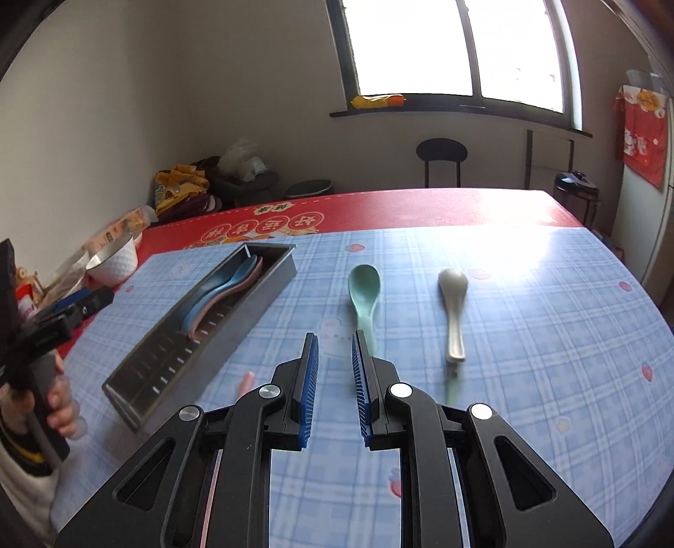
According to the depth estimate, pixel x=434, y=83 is 0.999 m from the camera.
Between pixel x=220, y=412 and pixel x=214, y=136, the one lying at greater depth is pixel x=214, y=136.
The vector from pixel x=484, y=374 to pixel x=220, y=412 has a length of 0.205 m.
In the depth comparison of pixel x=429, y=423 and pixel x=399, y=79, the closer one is pixel x=429, y=423.
